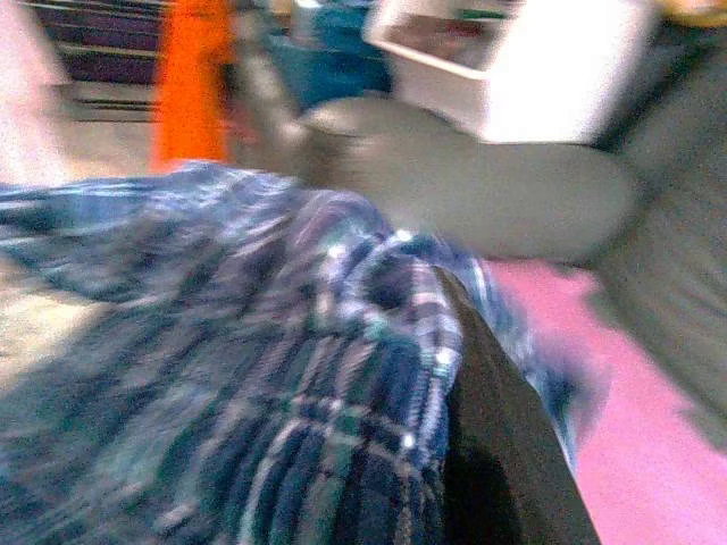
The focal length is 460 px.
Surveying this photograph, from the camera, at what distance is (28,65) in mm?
862

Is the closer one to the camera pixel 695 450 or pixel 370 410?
pixel 370 410

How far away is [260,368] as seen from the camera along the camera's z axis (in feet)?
0.268

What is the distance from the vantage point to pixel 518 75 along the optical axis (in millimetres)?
728

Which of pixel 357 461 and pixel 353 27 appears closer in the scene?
pixel 357 461

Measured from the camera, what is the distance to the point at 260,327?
3.63 inches

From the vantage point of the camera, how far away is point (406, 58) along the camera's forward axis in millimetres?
881

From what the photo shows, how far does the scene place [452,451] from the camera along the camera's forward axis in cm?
6.1

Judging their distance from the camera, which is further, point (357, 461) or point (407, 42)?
point (407, 42)

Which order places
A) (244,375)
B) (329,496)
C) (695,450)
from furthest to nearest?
1. (695,450)
2. (244,375)
3. (329,496)

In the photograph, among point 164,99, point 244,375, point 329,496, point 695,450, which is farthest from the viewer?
point 164,99

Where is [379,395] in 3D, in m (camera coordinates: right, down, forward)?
(0.002, 0.019, 0.067)

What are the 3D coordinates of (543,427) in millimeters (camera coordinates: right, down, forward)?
(25, 23, 65)

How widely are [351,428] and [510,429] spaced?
0.022 m

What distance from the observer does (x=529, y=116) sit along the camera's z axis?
0.811 m

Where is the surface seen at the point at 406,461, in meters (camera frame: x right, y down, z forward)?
(0.005, 0.025, 0.060)

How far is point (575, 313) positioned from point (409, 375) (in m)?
0.740

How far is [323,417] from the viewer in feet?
0.223

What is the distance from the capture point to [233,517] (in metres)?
0.064

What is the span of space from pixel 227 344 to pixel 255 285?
18mm

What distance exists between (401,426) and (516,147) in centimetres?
84.3

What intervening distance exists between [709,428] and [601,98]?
1.973ft
